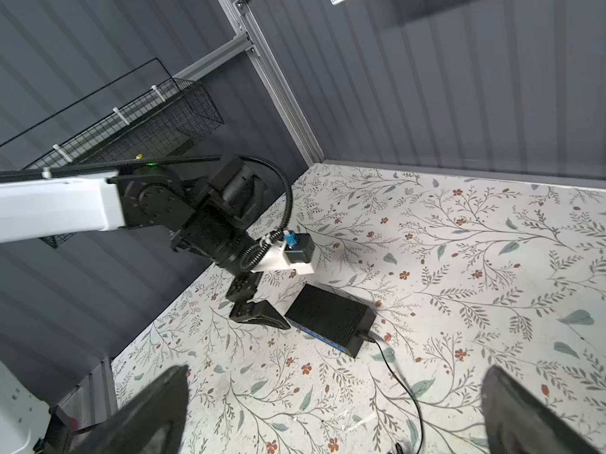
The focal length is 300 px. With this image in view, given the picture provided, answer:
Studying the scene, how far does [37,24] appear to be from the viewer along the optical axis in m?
0.58

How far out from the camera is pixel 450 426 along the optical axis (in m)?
0.31

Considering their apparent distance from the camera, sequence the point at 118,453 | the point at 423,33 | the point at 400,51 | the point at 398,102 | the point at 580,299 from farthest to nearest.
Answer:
1. the point at 398,102
2. the point at 400,51
3. the point at 423,33
4. the point at 580,299
5. the point at 118,453

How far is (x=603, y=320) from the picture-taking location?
290mm

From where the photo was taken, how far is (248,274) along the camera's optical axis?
437mm

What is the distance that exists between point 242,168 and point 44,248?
52.9 cm

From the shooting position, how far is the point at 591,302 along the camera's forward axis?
0.30 metres

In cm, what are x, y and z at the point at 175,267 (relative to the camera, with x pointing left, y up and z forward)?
(32.5, -9.6, 81.9)

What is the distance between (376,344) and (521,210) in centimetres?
29.9

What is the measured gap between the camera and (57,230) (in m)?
0.35

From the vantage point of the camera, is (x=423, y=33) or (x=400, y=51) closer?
(x=423, y=33)

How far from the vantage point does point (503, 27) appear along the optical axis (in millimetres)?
378

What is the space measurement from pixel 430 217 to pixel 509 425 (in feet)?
1.59

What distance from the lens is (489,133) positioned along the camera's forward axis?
1.634 feet

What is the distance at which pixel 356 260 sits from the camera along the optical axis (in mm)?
550

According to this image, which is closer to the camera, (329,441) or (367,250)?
(329,441)

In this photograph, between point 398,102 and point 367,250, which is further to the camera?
point 398,102

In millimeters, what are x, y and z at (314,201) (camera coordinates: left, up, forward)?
(-34, 64, 778)

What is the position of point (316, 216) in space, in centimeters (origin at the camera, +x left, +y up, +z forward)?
(-3.6, 2.5, 72.3)

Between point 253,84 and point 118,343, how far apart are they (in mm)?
702

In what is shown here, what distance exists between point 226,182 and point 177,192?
0.192ft

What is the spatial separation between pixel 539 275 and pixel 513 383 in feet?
1.22

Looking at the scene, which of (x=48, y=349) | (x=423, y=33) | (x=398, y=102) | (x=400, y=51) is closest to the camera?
(x=423, y=33)
